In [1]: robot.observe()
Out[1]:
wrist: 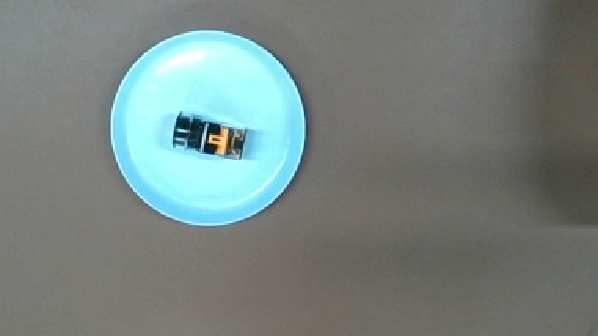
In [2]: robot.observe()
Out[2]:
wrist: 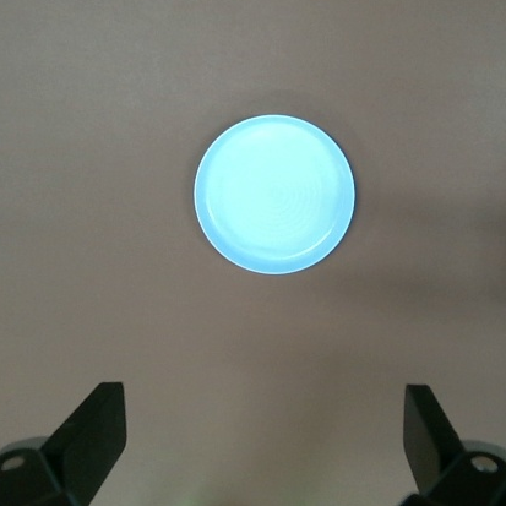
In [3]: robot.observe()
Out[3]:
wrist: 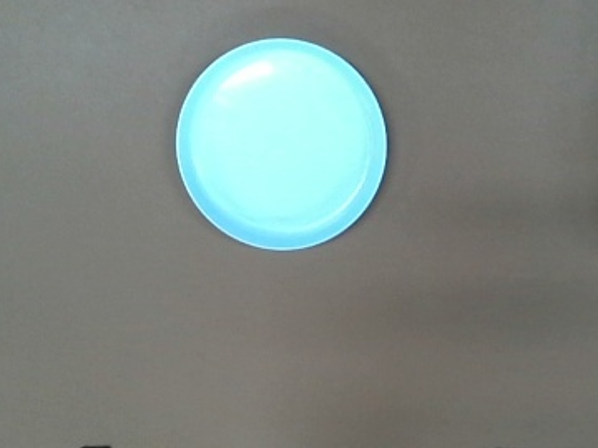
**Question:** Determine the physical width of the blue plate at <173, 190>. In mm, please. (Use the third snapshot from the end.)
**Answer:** Looks like 187 mm.

